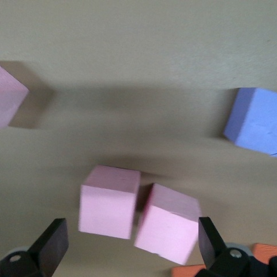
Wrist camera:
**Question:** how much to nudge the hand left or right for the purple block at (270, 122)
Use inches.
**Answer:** 5 in right

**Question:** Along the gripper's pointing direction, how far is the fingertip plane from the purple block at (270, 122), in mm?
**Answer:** ~56 mm

